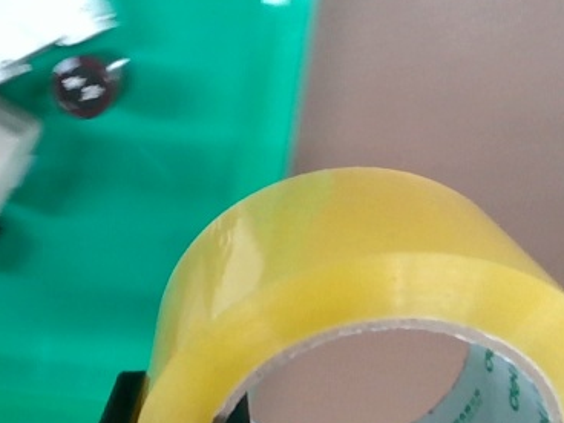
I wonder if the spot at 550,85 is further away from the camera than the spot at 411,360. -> no
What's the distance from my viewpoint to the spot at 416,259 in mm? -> 118
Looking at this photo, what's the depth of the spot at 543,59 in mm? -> 341
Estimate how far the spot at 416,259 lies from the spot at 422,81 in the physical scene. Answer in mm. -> 239
